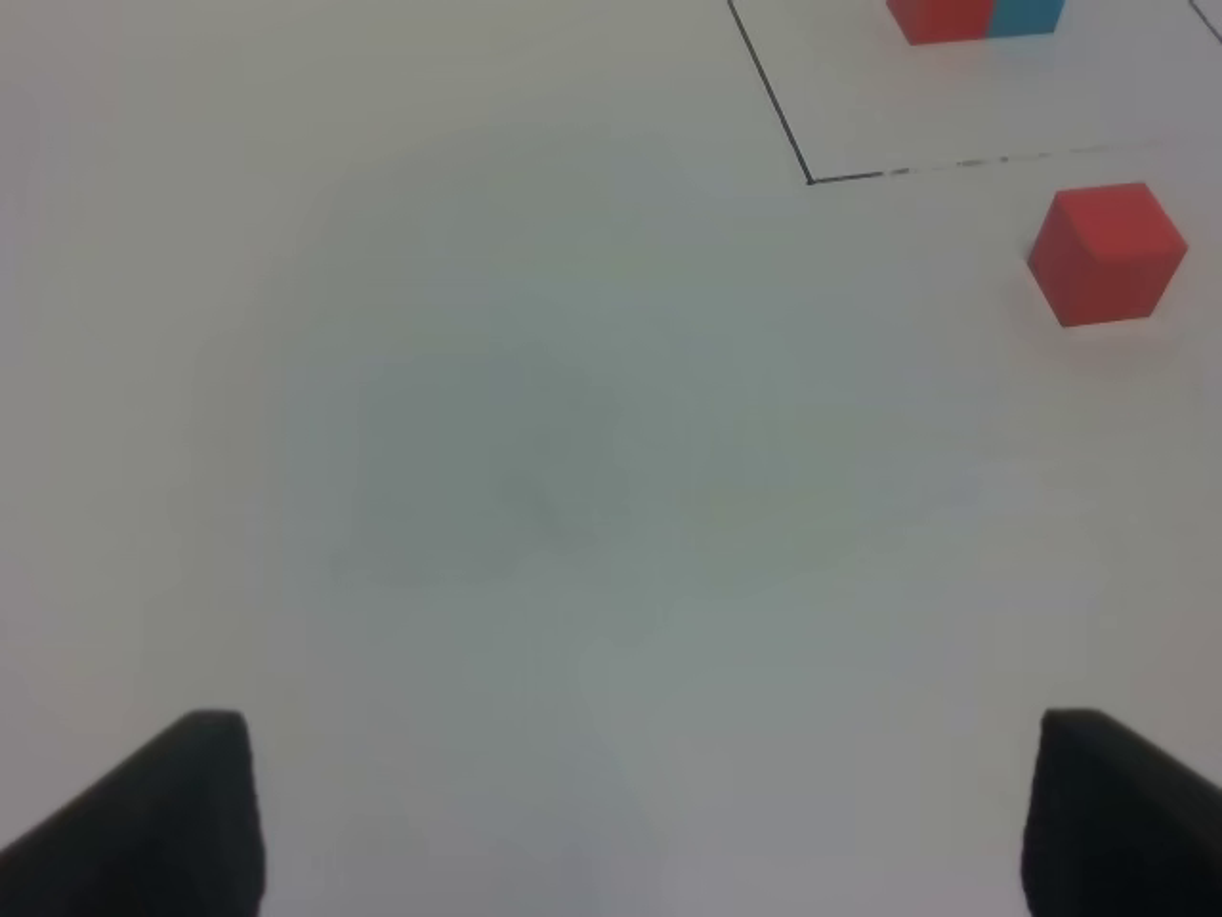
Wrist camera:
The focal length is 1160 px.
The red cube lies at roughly 46.2 cm from the camera.
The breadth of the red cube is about 6.4 cm.
